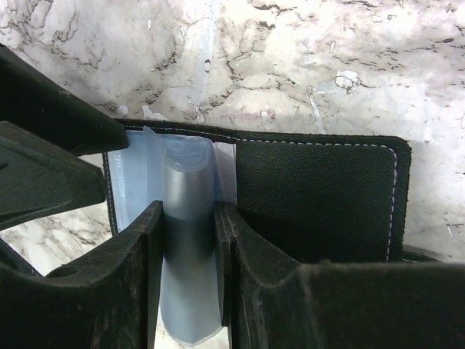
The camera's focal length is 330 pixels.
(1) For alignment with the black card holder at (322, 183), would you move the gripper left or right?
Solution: Right
